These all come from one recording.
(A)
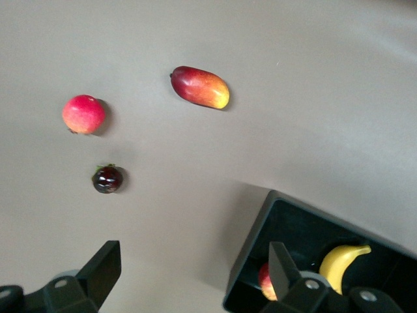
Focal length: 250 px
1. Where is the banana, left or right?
right
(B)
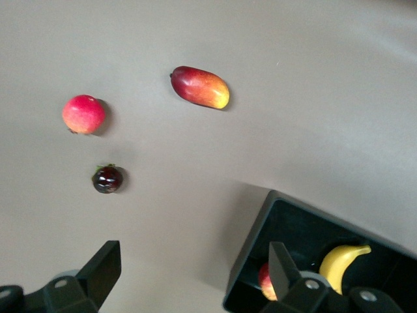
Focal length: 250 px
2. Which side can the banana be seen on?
right
